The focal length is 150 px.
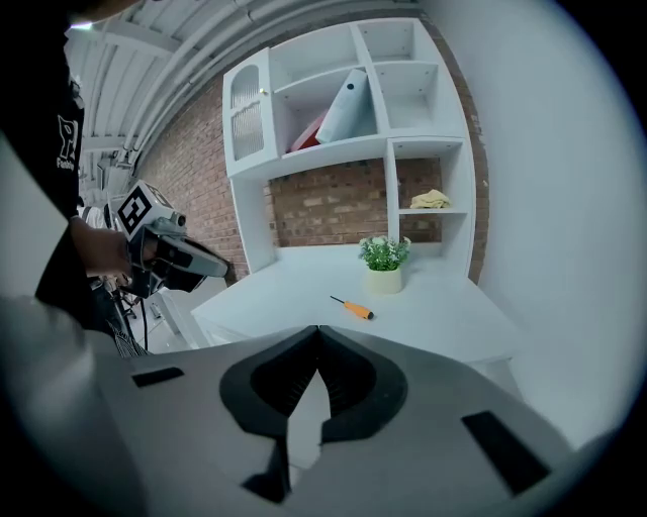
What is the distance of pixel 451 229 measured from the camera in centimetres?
52.9

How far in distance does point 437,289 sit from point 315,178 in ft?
2.620

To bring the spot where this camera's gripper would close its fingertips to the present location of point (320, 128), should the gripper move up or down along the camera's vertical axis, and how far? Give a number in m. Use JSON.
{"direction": "up", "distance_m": 0.506}

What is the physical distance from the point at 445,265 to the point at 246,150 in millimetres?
1037

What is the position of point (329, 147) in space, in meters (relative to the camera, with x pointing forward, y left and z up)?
(0.496, -0.033, 0.384)

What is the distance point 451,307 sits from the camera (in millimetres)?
343

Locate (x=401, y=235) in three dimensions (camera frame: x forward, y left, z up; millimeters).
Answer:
(783, -452, 92)

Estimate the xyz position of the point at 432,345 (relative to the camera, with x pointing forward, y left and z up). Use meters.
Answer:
(0.255, -0.241, -0.202)

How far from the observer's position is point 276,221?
0.994 metres

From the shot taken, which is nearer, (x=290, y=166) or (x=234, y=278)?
(x=290, y=166)

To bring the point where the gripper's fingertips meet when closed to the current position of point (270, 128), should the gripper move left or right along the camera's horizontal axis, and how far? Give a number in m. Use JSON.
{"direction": "left", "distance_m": 0.193}

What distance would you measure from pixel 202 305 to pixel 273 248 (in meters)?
0.545

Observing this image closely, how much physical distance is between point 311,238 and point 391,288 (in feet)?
1.966

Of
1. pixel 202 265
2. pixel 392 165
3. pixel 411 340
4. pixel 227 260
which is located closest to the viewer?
pixel 202 265

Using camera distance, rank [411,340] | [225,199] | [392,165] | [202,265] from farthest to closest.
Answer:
[225,199], [392,165], [411,340], [202,265]

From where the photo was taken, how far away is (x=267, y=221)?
2.981 feet

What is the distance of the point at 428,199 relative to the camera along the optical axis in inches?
18.11

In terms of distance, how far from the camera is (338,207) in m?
0.843

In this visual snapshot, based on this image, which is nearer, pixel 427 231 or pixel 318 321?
pixel 318 321

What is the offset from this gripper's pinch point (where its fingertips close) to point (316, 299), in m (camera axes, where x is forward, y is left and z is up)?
(0.393, 0.004, -0.105)

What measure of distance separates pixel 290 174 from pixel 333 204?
12.82 inches

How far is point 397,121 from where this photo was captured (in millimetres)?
492

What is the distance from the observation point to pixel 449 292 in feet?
1.334

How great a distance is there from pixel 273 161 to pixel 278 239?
0.569 meters

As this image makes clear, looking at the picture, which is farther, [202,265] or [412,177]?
[412,177]

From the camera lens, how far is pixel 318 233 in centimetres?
92.7

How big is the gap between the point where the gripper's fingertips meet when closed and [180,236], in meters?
0.252
